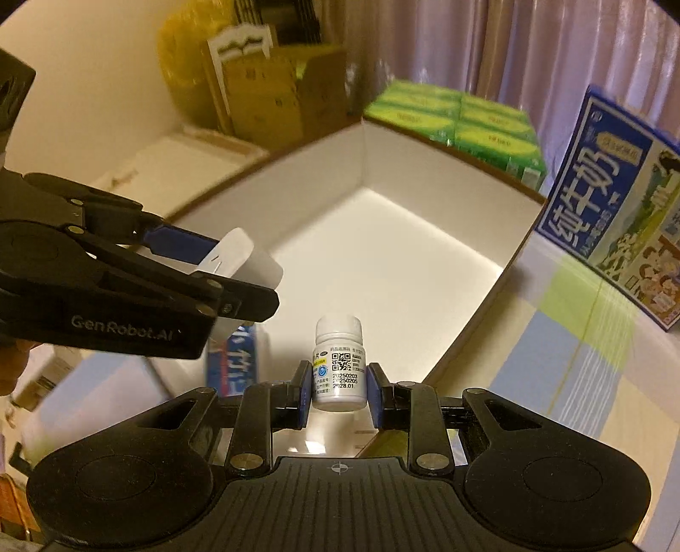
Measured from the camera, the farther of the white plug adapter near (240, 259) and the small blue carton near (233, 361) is the small blue carton.
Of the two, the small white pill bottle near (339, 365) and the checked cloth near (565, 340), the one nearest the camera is the small white pill bottle.
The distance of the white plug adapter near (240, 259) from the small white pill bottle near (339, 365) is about 0.07 meters.
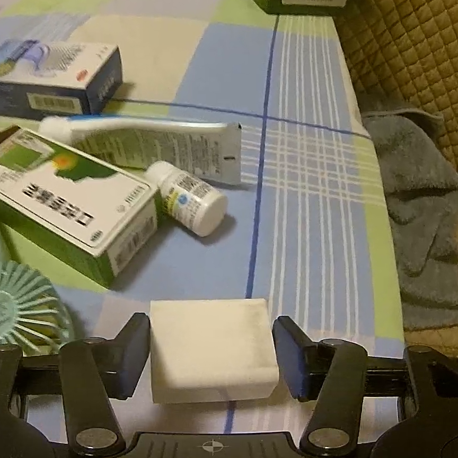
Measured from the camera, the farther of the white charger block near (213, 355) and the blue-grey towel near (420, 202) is the blue-grey towel.
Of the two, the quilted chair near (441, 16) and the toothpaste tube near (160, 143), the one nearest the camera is the toothpaste tube.
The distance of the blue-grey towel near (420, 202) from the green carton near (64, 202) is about 0.58 meters.
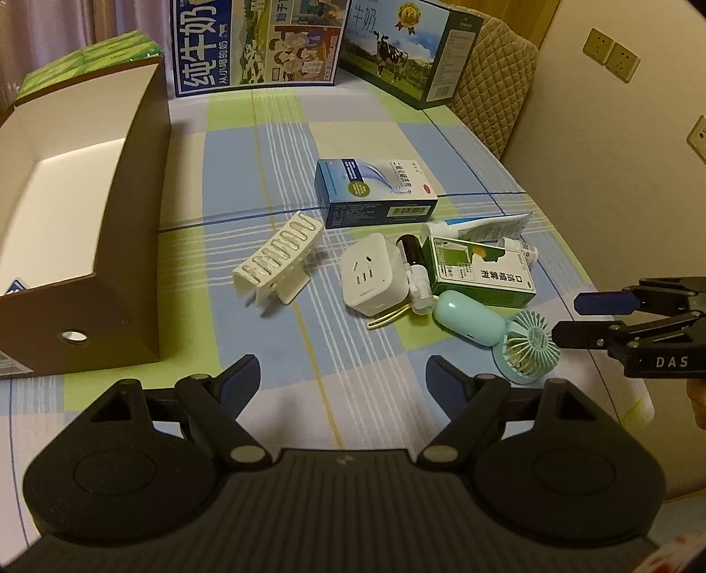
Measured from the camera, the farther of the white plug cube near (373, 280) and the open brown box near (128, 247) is the white plug cube.
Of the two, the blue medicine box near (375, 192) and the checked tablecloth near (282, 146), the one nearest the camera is the blue medicine box.
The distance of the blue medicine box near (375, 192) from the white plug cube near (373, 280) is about 0.11 meters.
